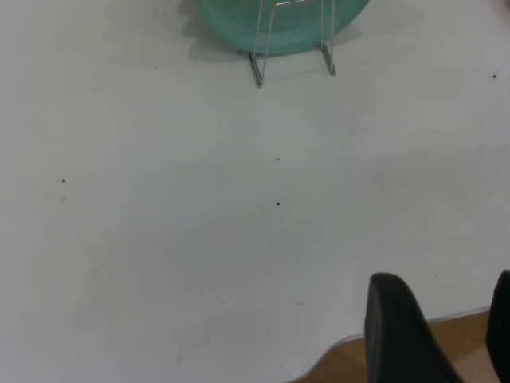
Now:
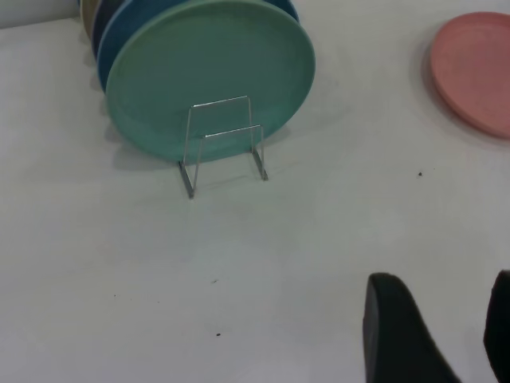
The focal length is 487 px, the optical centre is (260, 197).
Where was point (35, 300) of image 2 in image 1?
[114, 162]
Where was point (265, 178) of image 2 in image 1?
[333, 73]
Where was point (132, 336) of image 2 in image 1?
[199, 198]
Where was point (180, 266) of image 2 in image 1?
[246, 144]
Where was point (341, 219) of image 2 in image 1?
[408, 112]
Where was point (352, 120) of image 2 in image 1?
[425, 25]
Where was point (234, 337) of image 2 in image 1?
[294, 207]
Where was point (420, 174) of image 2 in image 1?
[494, 76]
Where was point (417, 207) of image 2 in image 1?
[489, 105]
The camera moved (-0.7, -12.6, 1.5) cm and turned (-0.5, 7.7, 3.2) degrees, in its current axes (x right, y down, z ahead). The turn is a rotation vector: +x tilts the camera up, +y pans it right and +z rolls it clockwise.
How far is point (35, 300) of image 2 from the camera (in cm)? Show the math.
Same point in image 1: (114, 162)
Lens distortion: small
Corrected for the turn = (114, 162) rotated by (0.5, -7.7, -3.2) degrees = (37, 166)
Disparity in y = 166 - 300 = -134 px
Pixels from centre = 166 - 197 = -31 px
Depth = (focal length · move down - pixels from centre · move ahead) / disparity = (487 · (-12.6) - (-31) · 1.5) / (-134) = (-6136.2 - (-46.5)) / (-134) = -6089.7 / (-134) = 45.4 cm
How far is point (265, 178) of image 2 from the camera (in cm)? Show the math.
Same point in image 1: (333, 73)
Lens distortion: small
Corrected for the turn = (333, 73) rotated by (0.5, -7.7, -3.2) degrees = (260, 68)
Disparity in y = 68 - 178 = -110 px
Pixels from centre = 68 - 197 = -129 px
Depth = (focal length · move down - pixels from centre · move ahead) / disparity = (487 · (-12.6) - (-129) · 1.5) / (-110) = (-6136.2 - (-193.5)) / (-110) = -5942.7 / (-110) = 54.0 cm
